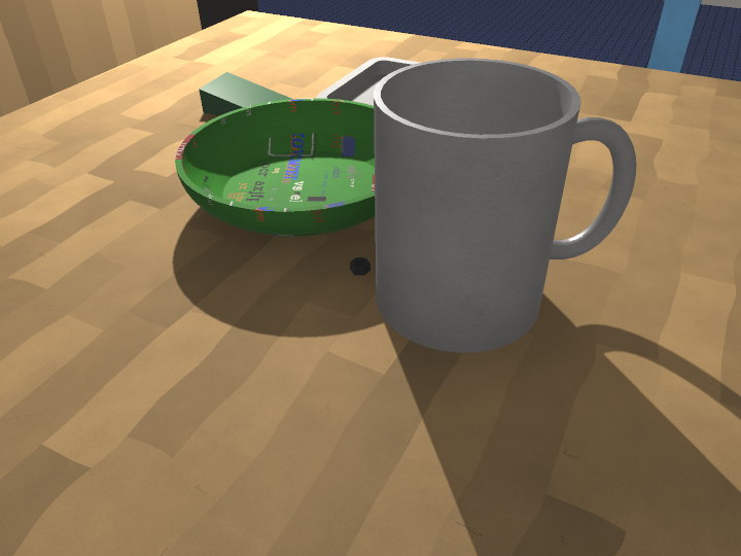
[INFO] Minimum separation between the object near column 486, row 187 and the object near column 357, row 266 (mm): 8
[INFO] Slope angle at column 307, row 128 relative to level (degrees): 50
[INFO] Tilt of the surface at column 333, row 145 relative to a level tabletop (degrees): 35
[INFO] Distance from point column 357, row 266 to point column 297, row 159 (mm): 120
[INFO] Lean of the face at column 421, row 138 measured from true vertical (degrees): 0
